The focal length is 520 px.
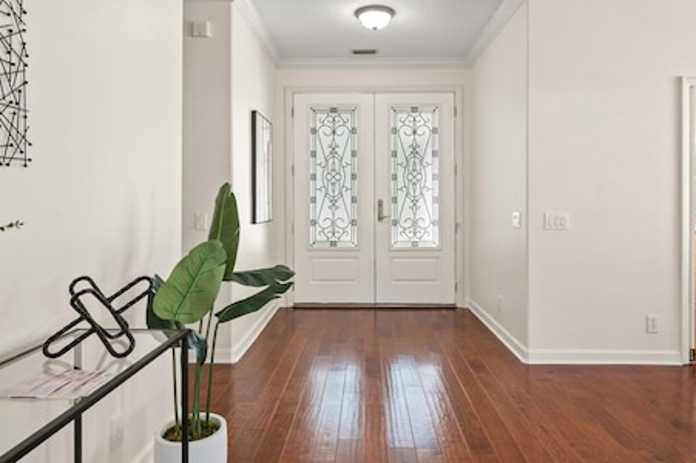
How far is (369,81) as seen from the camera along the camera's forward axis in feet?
19.3

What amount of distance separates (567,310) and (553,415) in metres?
1.12

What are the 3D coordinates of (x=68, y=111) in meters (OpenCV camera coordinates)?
(-0.93, -0.40, 1.74)

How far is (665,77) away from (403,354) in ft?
9.44

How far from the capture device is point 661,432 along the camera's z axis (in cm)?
275

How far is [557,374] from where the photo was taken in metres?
3.69

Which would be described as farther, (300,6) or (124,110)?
(300,6)

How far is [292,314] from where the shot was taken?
5.71 m

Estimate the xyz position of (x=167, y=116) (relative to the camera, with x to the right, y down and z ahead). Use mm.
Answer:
(-898, -575, 2590)

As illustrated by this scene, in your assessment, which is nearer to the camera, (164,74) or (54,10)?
(54,10)

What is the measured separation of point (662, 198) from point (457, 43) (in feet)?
8.39

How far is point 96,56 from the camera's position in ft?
6.23

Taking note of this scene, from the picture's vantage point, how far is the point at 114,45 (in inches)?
80.1

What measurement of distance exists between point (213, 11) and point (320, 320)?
3.09 m

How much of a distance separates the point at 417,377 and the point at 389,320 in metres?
1.76

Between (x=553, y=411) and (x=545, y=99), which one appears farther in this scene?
(x=545, y=99)

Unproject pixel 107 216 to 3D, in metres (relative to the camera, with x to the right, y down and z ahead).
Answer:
(-0.92, -0.06, 2.01)

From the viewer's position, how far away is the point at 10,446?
3.27 feet

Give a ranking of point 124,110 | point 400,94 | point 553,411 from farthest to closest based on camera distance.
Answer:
point 400,94, point 553,411, point 124,110

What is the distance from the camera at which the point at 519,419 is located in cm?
295

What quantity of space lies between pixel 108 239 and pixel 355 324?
3442 mm

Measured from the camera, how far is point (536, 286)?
3892 millimetres

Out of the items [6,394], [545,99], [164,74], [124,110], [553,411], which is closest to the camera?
[6,394]
